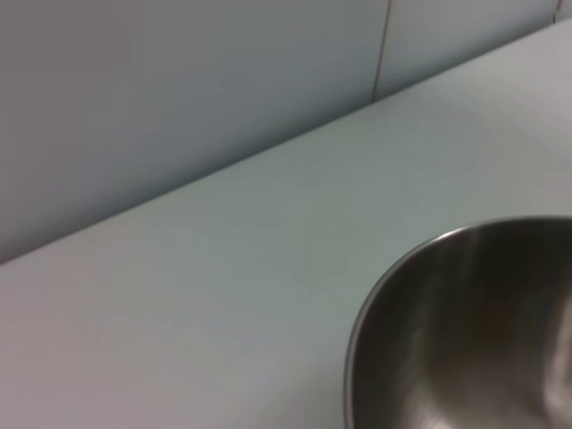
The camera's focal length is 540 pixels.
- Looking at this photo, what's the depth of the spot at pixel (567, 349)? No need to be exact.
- Estimated at 10in.
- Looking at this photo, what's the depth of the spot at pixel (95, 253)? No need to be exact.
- Estimated at 14in.
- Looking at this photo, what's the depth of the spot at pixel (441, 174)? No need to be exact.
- Estimated at 17in.
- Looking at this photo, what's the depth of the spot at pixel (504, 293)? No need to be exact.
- Estimated at 10in.
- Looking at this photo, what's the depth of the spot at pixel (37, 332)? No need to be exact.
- Estimated at 12in.
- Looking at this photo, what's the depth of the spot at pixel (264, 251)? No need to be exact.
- Estimated at 14in.
